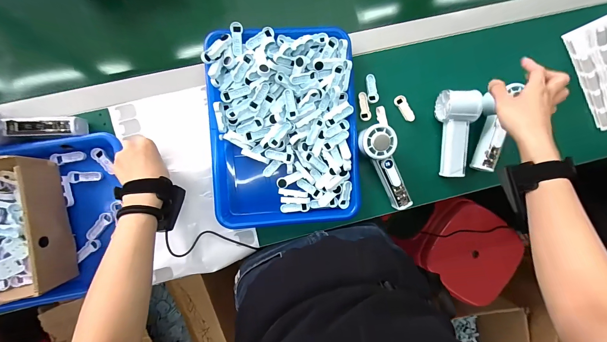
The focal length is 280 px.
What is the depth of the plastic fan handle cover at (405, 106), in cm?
51.0
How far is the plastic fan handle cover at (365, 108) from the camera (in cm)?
50.4
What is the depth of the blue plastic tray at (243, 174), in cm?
47.9
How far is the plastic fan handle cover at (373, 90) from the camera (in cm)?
50.4
